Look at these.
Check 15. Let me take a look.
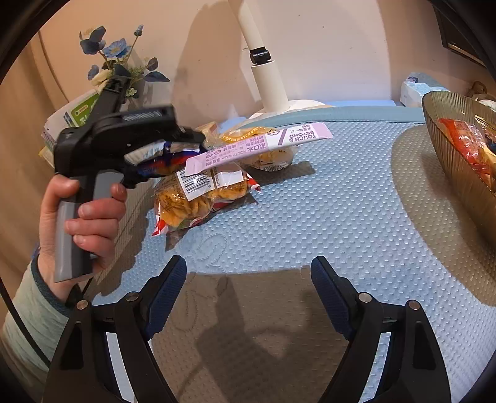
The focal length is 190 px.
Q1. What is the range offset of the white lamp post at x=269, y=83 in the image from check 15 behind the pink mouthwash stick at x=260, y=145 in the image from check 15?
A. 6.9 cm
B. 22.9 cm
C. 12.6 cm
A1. C

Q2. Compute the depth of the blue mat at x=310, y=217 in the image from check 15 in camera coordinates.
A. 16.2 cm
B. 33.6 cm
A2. A

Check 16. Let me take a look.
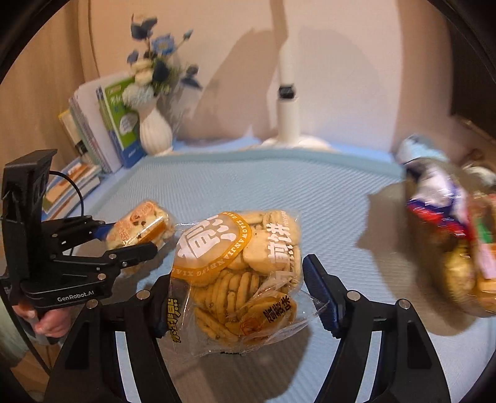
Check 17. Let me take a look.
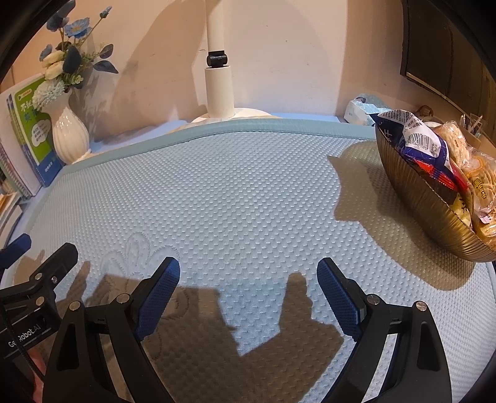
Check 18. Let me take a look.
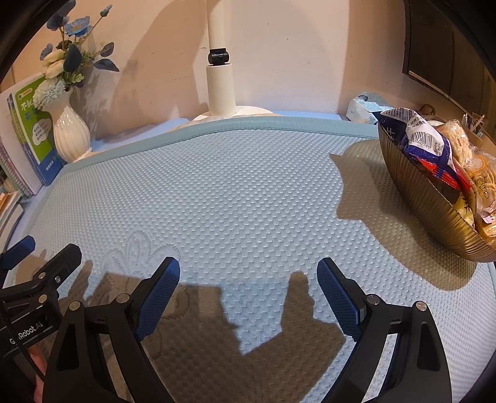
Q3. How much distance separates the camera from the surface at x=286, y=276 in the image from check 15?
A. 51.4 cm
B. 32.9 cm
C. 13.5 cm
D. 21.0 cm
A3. C

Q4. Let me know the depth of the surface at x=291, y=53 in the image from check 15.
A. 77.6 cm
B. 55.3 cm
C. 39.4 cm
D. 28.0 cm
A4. D

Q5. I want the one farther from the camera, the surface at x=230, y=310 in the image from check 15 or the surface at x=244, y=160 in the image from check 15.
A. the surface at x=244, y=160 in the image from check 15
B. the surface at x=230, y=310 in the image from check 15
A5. A

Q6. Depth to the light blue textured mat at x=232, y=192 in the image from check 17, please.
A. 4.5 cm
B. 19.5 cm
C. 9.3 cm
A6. B

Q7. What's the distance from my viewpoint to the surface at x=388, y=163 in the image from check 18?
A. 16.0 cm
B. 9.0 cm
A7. A

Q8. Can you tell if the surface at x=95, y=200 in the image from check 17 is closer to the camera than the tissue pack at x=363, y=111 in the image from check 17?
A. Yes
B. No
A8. A

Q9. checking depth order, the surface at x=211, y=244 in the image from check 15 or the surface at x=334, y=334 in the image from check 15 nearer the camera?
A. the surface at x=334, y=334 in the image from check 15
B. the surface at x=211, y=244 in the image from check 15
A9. A

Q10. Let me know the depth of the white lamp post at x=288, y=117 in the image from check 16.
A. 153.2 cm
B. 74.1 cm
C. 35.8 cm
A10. C

